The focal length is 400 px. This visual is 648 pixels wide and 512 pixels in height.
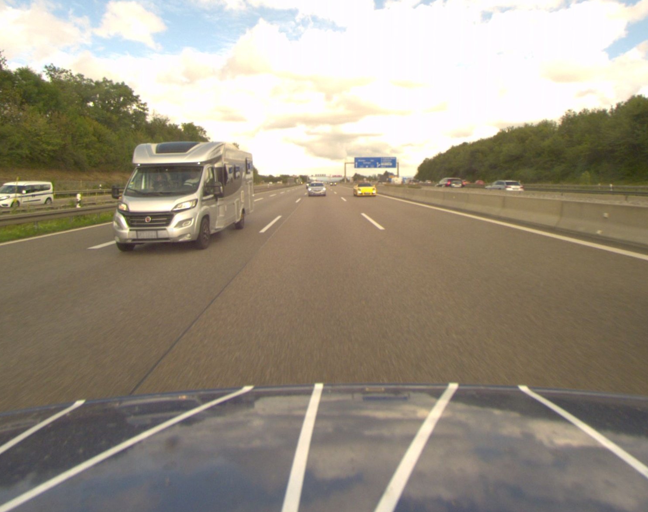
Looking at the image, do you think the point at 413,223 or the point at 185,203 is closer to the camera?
the point at 185,203

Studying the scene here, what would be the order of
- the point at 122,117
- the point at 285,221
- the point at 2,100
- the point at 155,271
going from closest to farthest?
the point at 155,271
the point at 285,221
the point at 2,100
the point at 122,117

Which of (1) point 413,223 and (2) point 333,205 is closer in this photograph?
(1) point 413,223

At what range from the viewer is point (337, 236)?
11.6 m

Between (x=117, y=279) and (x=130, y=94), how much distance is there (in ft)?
236

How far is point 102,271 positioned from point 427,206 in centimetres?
1631

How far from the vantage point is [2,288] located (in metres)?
6.90

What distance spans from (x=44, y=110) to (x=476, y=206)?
5311cm

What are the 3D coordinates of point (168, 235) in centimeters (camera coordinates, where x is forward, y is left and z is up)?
(868, 340, 47)

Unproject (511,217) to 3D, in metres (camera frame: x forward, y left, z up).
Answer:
(13.57, -6.35, 1.37)

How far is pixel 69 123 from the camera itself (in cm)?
4583

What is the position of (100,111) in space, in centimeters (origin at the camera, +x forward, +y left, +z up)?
(6142, 3670, 2358)

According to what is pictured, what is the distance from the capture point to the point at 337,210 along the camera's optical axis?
20320 mm

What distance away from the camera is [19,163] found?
124 ft

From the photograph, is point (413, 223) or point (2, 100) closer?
point (413, 223)

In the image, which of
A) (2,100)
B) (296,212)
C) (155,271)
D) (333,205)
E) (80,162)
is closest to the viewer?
(155,271)

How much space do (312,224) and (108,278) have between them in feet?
28.2

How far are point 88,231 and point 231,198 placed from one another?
7340 millimetres

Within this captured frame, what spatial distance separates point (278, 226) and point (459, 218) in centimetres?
676

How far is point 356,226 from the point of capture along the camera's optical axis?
1354cm

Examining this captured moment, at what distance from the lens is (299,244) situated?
416 inches

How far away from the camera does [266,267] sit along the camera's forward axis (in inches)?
317

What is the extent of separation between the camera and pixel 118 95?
6377 cm
